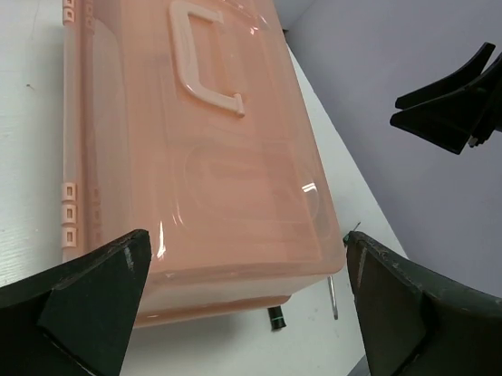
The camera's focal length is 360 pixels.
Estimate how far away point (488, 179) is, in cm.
69.6
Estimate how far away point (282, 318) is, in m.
0.496
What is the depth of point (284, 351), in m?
0.485
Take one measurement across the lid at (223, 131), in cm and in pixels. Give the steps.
True size ≈ 21.3 cm
Endpoints: (82, 131), (311, 131)
Size in pixels = 311 − 82 = 229 px
